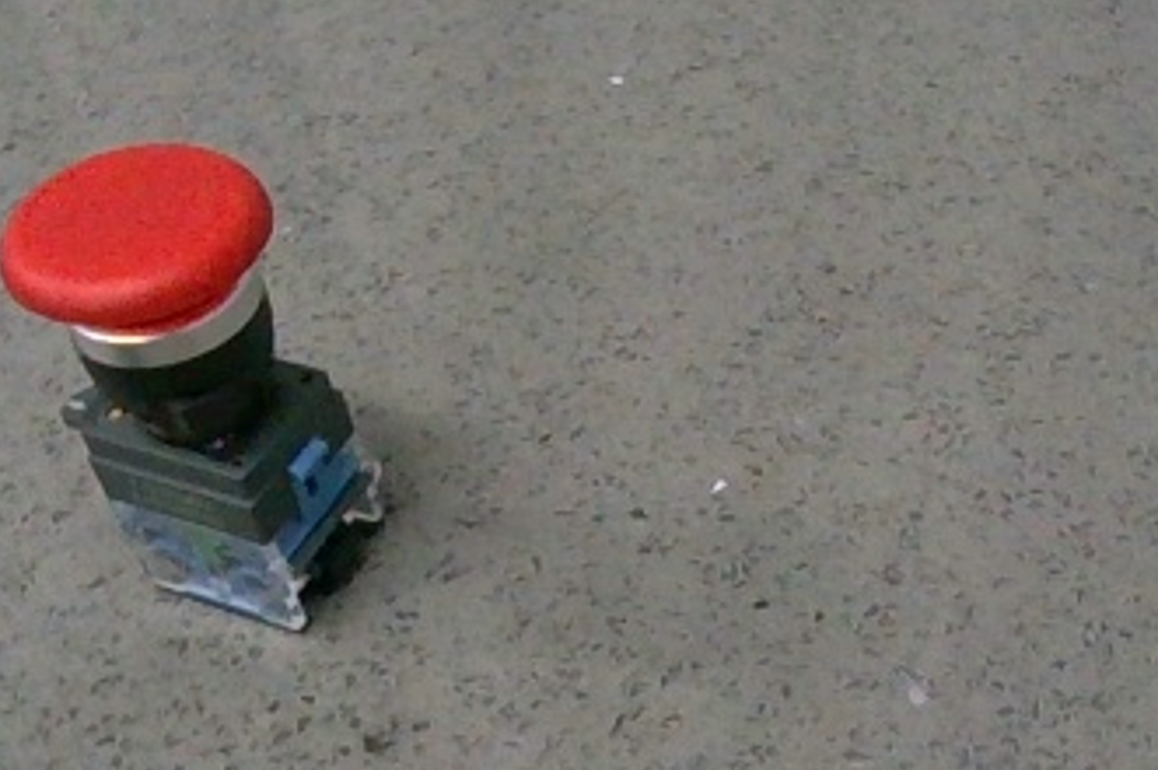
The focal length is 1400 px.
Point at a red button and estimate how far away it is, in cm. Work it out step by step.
Location: (134, 239)
Opposite edges: (1, 238), (267, 238)
Size in the image = 267 - 1 = 266 px
True size: about 3.7 cm
Distance = focal length * true size / size in the image = 1400 * 3.7 / 266 = 19.5 cm
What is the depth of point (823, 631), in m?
0.25
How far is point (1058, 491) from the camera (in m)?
0.27
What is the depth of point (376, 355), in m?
0.30
